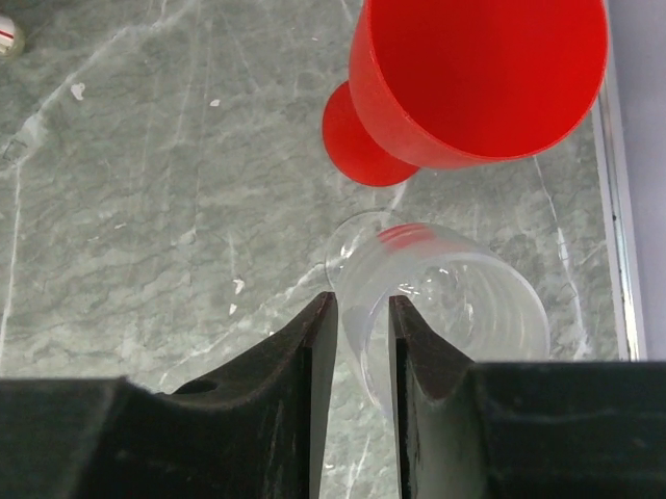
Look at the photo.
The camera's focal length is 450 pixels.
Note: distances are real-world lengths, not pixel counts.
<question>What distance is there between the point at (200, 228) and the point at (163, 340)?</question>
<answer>approximately 7.5 centimetres</answer>
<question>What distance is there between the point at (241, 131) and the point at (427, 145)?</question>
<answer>approximately 17.8 centimetres</answer>
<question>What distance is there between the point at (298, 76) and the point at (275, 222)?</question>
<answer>approximately 9.5 centimetres</answer>
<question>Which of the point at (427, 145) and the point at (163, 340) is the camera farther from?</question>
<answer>the point at (163, 340)</answer>
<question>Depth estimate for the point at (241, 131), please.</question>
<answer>approximately 29.1 centimetres</answer>
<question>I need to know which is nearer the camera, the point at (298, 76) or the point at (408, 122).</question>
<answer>the point at (408, 122)</answer>
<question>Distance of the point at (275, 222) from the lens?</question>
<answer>approximately 29.8 centimetres</answer>
